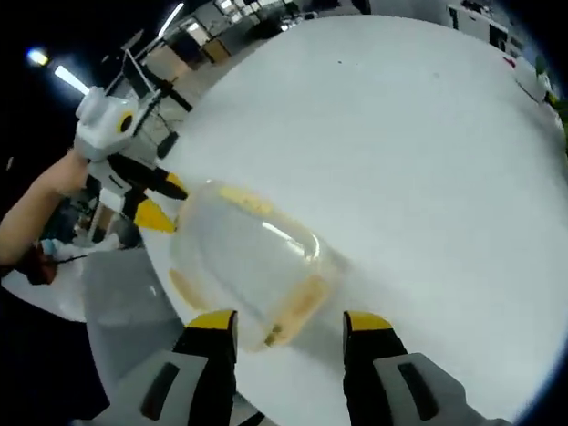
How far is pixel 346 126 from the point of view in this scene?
0.812 feet

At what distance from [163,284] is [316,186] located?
328 mm

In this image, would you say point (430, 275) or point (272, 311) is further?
point (272, 311)

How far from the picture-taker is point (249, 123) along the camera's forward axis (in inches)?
13.93

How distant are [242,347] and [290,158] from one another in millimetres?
262

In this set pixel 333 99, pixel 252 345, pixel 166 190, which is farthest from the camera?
pixel 333 99

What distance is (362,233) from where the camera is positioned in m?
0.187

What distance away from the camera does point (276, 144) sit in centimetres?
29.2

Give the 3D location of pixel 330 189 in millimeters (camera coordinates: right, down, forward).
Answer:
(55, -28, 223)

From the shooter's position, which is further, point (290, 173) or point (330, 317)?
point (290, 173)

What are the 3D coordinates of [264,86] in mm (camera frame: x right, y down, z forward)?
(-49, -314, 403)

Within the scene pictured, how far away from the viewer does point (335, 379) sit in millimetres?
138

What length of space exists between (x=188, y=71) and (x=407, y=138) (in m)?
6.046

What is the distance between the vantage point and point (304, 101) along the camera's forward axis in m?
0.310

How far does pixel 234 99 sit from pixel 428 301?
1.850 feet

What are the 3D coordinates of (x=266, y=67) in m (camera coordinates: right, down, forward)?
(-0.055, -0.446, 0.464)

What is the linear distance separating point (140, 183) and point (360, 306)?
0.307 meters

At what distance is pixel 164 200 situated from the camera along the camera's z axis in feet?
1.328

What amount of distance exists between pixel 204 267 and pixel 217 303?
5.4 centimetres

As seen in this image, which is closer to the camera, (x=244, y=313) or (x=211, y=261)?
(x=244, y=313)

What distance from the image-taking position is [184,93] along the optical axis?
331.1cm

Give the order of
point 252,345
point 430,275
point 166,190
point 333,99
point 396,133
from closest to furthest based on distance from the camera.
point 430,275 < point 252,345 < point 396,133 < point 166,190 < point 333,99

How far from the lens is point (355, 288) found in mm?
170
